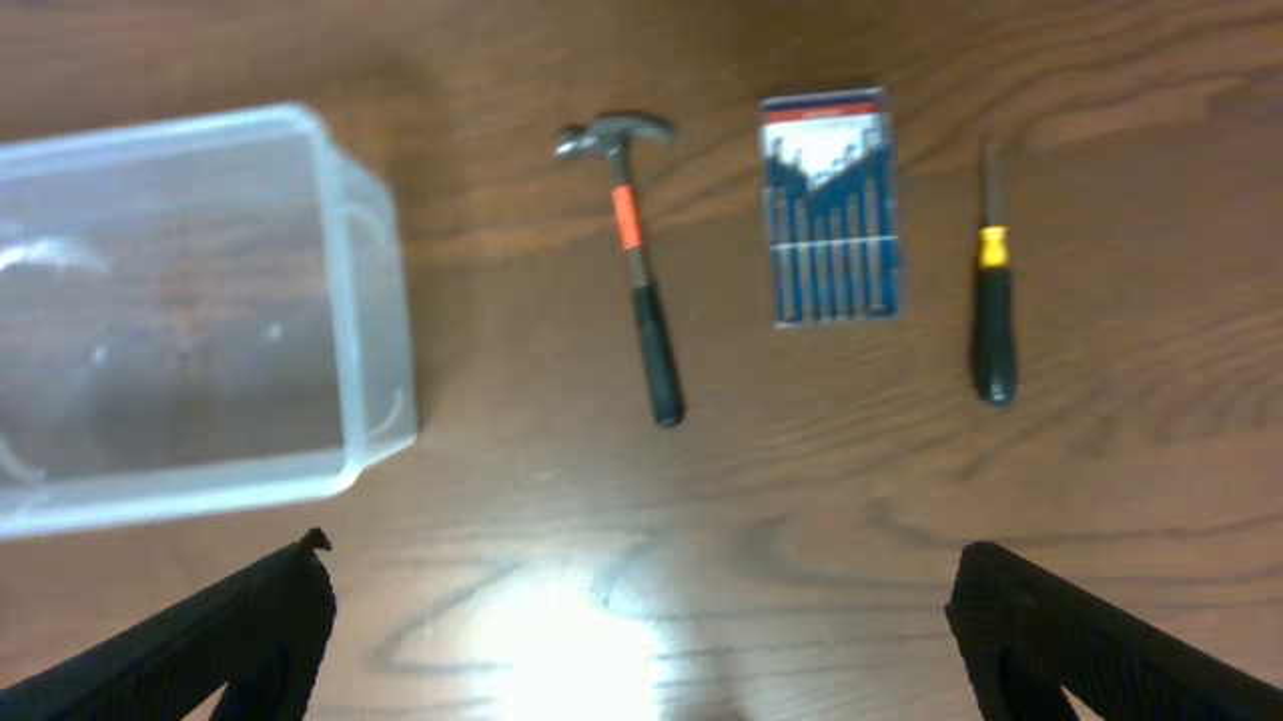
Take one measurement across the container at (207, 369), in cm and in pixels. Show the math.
True span ≈ 18.3 cm
Opposite edges: (166, 123), (214, 511)
Apparent span = √((214 − 166)² + (511 − 123)²) = 391 px
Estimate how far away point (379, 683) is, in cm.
39.5
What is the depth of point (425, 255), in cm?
39.6
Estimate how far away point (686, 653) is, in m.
0.38
